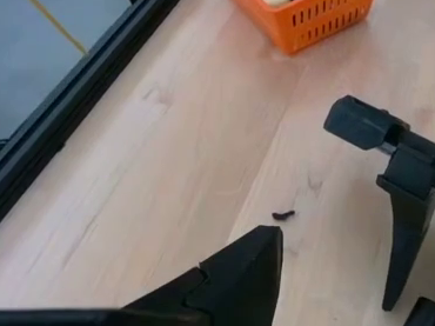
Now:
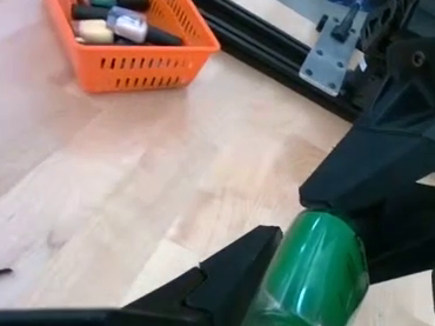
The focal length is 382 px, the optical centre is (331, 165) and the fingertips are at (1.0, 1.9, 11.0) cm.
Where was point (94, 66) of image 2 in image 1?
[288, 26]
